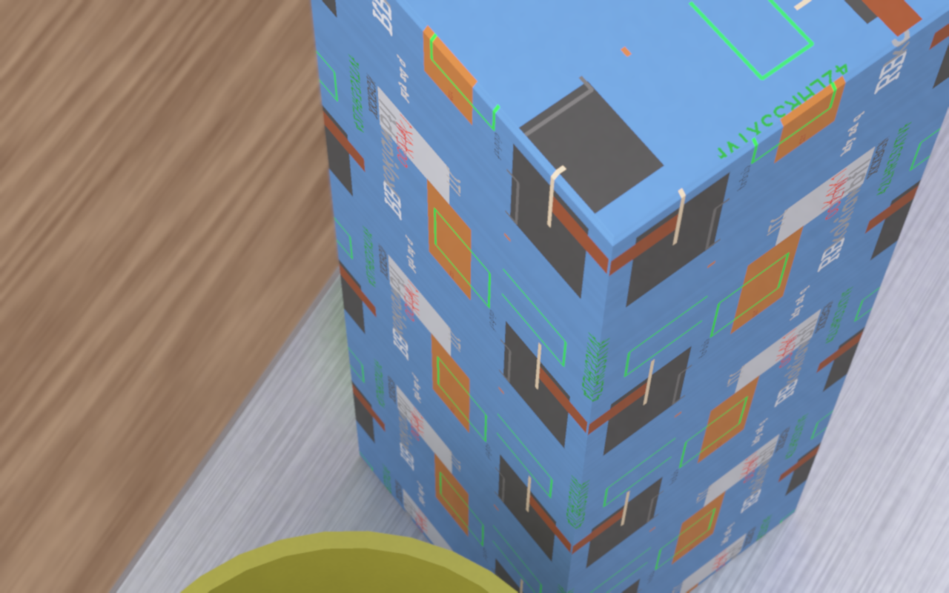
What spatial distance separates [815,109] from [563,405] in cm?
7.2

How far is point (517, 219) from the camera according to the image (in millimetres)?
326

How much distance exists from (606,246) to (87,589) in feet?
3.66

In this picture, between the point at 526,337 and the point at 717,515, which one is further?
the point at 717,515

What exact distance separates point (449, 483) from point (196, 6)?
1122 mm

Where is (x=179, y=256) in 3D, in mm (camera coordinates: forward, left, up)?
(1468, 182, 25)

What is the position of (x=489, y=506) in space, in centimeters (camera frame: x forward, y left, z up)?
(44.1, -0.3, -3.9)

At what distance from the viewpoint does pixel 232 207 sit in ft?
4.86

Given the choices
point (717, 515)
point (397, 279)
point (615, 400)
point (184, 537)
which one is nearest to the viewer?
point (615, 400)

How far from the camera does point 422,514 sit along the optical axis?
49.7cm

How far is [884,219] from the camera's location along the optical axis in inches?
14.75

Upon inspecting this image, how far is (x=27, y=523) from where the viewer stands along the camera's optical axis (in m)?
1.39

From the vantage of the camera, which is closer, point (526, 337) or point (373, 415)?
point (526, 337)

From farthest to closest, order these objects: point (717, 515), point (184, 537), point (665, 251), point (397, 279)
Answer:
point (184, 537)
point (717, 515)
point (397, 279)
point (665, 251)

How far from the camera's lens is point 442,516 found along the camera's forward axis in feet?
1.58

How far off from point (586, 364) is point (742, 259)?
0.090 feet

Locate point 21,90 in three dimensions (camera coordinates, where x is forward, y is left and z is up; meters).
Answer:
(1.517, 0.290, 0.132)

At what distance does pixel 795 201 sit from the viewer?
1.105 feet

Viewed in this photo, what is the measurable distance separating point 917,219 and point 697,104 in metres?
0.24

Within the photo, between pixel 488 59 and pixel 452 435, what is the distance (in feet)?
0.44

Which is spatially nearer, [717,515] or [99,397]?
[717,515]

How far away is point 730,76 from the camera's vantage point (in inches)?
12.20

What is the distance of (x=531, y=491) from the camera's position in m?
0.41
